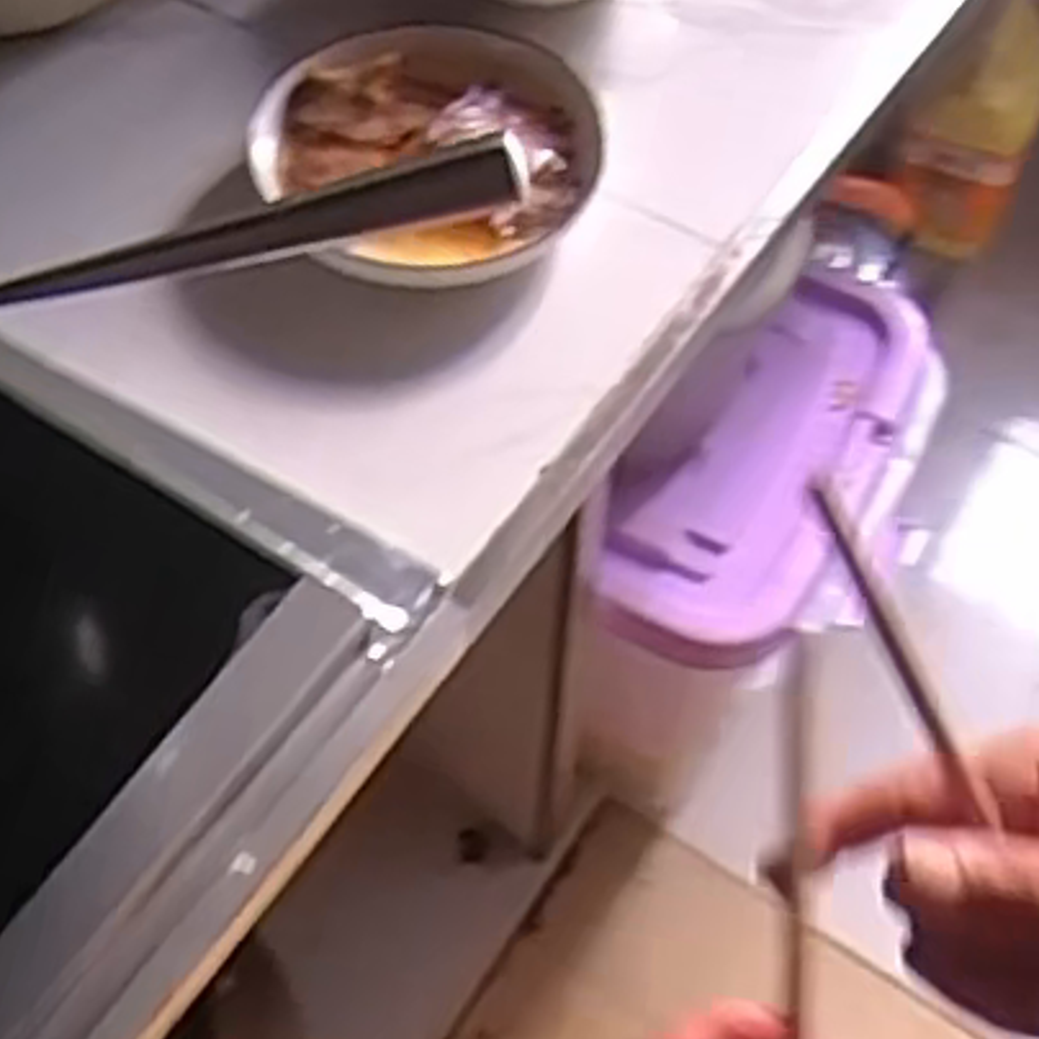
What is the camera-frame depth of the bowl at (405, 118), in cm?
74.7
